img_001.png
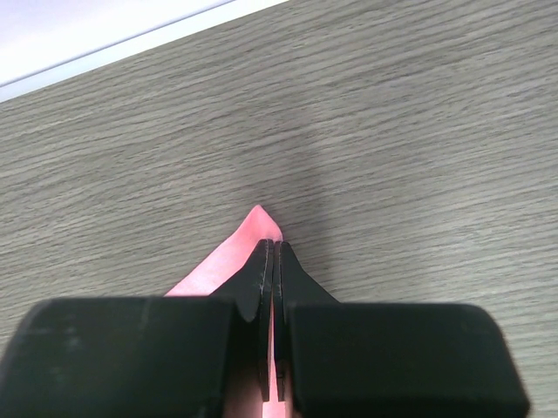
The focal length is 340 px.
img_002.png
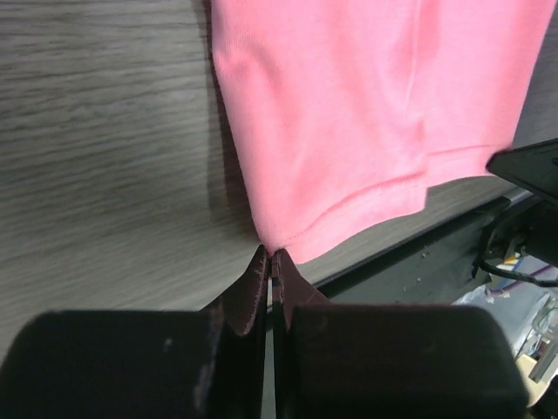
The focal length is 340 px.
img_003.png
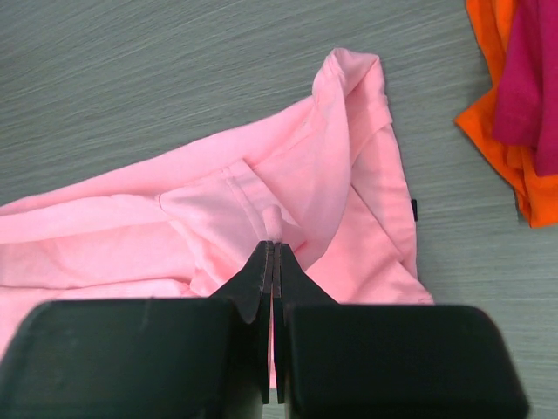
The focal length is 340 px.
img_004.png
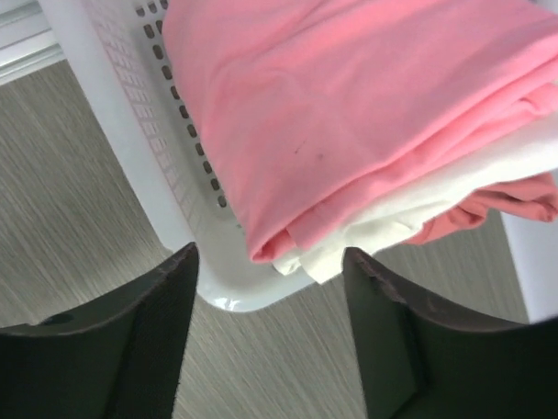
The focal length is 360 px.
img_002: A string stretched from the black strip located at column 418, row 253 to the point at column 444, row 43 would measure 0.152 m.
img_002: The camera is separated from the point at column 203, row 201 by 0.138 m.
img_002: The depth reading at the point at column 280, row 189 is 0.149 m.
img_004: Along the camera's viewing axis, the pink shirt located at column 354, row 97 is 0.193 m out.
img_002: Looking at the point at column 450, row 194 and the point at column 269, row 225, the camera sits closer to the point at column 269, row 225.
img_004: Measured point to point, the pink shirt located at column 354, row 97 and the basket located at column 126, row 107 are 0.121 m apart.
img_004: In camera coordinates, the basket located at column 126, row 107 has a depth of 0.189 m.
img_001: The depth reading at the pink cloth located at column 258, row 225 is 0.152 m.
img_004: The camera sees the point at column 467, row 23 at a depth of 0.202 m.
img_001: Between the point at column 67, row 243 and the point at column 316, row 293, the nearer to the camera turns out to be the point at column 316, row 293.
